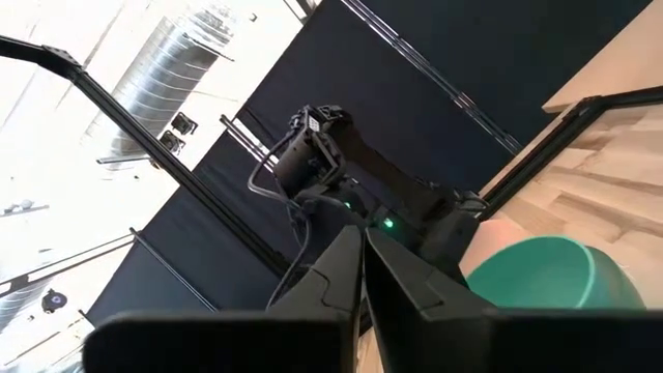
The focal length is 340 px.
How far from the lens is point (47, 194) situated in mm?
2656

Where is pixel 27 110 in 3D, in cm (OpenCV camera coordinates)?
(-206.5, -52.1, 225.6)

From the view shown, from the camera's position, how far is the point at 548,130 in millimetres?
772

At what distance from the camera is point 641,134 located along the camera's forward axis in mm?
489

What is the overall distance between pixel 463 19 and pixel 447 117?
16.72 inches

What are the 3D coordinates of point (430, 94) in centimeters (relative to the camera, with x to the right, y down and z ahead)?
(45.9, -42.8, 155.1)

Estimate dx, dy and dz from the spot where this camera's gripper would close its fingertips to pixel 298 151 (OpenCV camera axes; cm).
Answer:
(-4.7, -5.8, 26.6)

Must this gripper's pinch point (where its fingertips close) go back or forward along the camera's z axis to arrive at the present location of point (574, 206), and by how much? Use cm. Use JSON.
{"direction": "forward", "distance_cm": 38.4}

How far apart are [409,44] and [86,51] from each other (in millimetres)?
2141

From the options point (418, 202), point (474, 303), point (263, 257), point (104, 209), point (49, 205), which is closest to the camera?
point (474, 303)

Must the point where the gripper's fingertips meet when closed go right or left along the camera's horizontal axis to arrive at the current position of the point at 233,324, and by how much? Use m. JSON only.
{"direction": "left", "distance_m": 0.020}

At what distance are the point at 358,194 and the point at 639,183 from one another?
0.359m

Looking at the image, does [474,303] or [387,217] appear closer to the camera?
[474,303]

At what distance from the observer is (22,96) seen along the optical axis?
2.191m

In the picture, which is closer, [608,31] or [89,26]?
[608,31]

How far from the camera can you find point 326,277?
0.230 ft

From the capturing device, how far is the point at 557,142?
0.683 m

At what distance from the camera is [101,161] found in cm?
285.4

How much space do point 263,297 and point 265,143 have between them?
0.838 metres

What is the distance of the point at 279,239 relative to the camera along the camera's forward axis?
1830mm

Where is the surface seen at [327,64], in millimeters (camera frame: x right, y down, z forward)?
(-17, -600, 1642)

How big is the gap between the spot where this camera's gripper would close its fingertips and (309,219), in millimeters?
210

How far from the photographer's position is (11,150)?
232.4 cm

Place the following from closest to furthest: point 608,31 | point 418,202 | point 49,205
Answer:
point 418,202
point 608,31
point 49,205

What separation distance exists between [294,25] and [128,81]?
4.689ft

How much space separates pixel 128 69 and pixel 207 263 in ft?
5.446

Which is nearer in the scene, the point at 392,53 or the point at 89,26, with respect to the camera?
the point at 392,53
